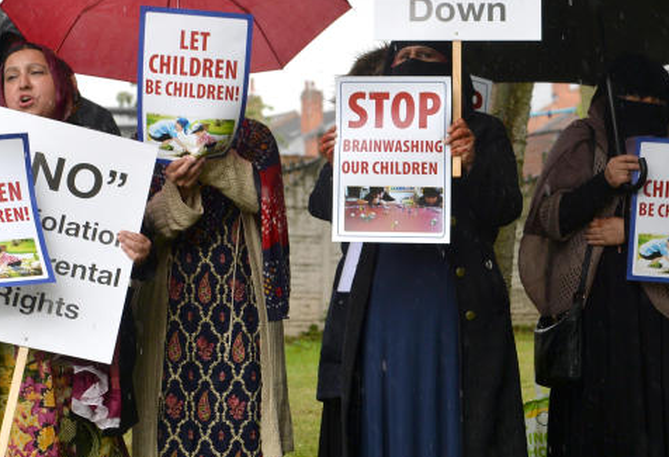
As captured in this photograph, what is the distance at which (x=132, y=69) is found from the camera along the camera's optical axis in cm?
533

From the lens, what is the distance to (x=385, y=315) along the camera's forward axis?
4544 mm

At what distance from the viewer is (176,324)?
491cm

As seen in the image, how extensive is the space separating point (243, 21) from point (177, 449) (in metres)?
1.64

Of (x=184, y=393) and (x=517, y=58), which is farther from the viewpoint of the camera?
(x=517, y=58)

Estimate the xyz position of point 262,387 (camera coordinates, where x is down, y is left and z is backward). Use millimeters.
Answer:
(621, 280, -4949)

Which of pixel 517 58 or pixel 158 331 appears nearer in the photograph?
pixel 158 331

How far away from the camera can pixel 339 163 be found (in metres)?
4.36

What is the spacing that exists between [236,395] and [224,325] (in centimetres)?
28

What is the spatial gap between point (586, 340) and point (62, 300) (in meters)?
2.19

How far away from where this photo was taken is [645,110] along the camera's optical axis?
17.6ft

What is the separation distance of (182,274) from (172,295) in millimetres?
89

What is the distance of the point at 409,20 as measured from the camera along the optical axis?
172 inches

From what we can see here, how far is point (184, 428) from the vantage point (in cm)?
488

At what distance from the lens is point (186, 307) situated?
4.90 m

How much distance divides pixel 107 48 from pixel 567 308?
2192 millimetres

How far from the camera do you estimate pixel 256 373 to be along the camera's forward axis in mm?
4947

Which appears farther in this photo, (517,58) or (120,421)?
(517,58)

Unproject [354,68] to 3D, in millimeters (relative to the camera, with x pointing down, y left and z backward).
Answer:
(-653, -84, -5089)

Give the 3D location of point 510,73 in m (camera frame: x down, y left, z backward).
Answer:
(-0.73, -0.83, -5.85)

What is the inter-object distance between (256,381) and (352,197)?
3.22 feet
